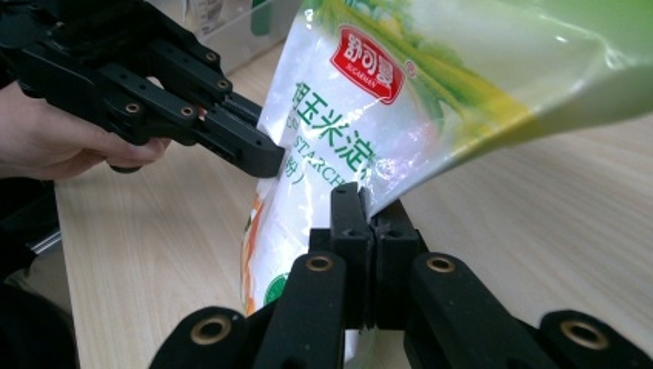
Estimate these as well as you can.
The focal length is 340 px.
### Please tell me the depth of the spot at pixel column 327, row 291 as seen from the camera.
The range from the camera to the spot at pixel column 327, row 291 is 62 mm.

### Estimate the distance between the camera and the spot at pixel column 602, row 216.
From the viewpoint of this photo, the spot at pixel column 602, row 216 is 192 mm away.

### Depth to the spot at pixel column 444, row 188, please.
Seen from the camera, the spot at pixel column 444, row 188 lies at a depth of 227 mm.

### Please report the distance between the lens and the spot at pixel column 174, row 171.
Along the camera's viewing axis, the spot at pixel column 174, row 171 is 303 mm out.

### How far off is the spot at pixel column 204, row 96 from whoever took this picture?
From the viewpoint of this photo, the spot at pixel column 204, row 96 is 184 mm away.

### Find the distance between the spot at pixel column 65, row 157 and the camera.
The spot at pixel column 65, row 157 appears at a camera distance of 197 mm.

